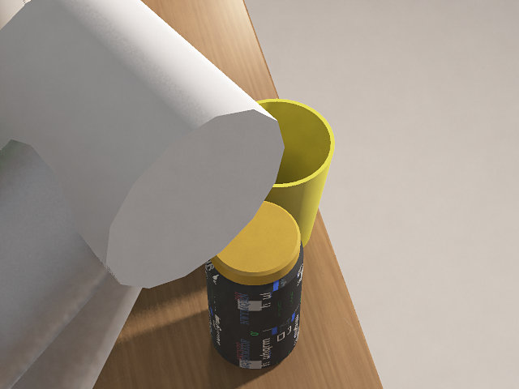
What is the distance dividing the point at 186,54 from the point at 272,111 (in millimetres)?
377

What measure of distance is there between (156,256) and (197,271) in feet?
1.321

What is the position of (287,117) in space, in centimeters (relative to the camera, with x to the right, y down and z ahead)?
(2.2, -6.0, 79.6)

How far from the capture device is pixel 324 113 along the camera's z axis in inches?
72.12

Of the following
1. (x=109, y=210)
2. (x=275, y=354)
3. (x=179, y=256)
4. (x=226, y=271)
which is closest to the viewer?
(x=109, y=210)

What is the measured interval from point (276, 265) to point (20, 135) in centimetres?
28.4

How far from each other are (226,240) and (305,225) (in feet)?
1.149

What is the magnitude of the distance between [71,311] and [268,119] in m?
0.117

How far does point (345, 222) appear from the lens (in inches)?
66.39

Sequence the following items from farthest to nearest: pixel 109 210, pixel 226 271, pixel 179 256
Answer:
pixel 226 271 > pixel 179 256 > pixel 109 210

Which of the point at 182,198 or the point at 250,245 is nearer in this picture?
the point at 182,198

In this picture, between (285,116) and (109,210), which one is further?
(285,116)

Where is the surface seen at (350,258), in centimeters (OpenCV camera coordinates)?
(14.7, 10.4, 164.2)

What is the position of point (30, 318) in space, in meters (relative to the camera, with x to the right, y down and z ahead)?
(-0.093, 0.051, 0.416)

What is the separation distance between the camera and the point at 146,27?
42.5cm

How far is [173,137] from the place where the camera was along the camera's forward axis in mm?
381

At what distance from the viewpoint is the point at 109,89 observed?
1.302 feet

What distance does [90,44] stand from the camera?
0.411m

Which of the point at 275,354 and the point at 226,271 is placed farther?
the point at 275,354

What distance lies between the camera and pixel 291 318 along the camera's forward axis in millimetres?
731

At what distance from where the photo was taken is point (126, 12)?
0.430 m

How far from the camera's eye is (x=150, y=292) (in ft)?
2.666

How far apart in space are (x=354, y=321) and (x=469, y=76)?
1179 millimetres
